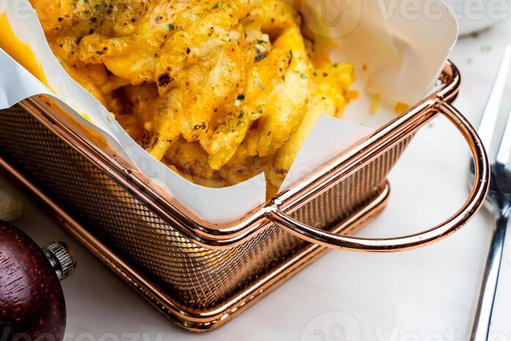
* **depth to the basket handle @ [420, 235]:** 35.1 centimetres
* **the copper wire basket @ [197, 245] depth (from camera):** 35.4 centimetres
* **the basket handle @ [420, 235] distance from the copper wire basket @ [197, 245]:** 5.4 centimetres
